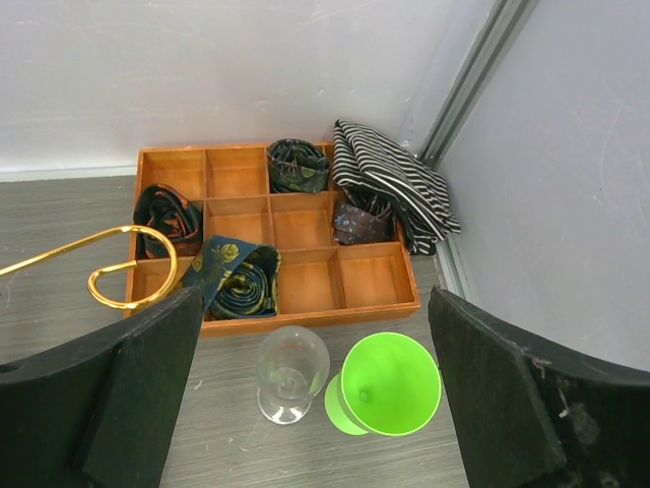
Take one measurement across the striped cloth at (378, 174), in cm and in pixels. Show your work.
Real size ≈ 21.8 cm
Edge pixels: (334, 137), (449, 233)
Size in the image = √((449 - 334)² + (233 - 137)²) = 150 px
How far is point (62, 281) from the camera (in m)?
0.501
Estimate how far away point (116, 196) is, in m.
0.562
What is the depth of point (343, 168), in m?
0.507
